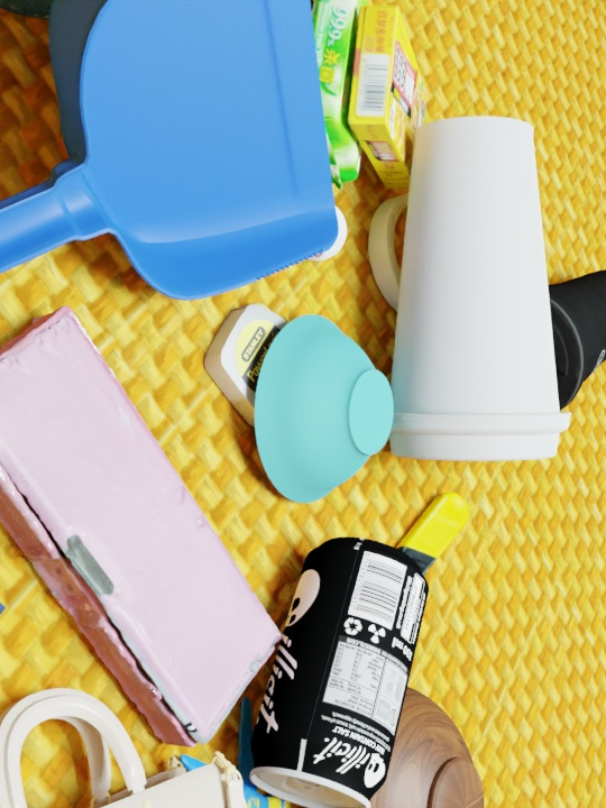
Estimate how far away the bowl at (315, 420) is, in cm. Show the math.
Opposite edges: (316, 315), (316, 501)
Physical span parallel to the image plane ≈ 11.8 cm
Span in the image = 501 - 315 = 186 px
Focal length ≈ 1030 px
Depth = focal length · physical span / span in the image = 1030 · 11.8 / 186 = 65.3 cm
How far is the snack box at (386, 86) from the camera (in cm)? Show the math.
Opposite edges: (401, 12), (383, 185)
Physical span parallel to the image plane ≈ 11.8 cm
Span in the image = √((401 - 383)² + (185 - 12)²) = 174 px
Depth = focal length · physical span / span in the image = 1030 · 11.8 / 174 = 69.9 cm
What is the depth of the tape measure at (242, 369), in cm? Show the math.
Opposite edges: (265, 305), (233, 406)
Physical span parallel to the image plane ≈ 6.6 cm
Span in the image = √((265 - 233)² + (406 - 305)²) = 106 px
Depth = focal length · physical span / span in the image = 1030 · 6.6 / 106 = 64.1 cm
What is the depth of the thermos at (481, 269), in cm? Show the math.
Opposite edges: (453, 117), (490, 461)
Physical span parallel to the image plane ≈ 23.8 cm
Span in the image = √((490 - 453)² + (461 - 117)²) = 346 px
Depth = focal length · physical span / span in the image = 1030 · 23.8 / 346 = 70.8 cm
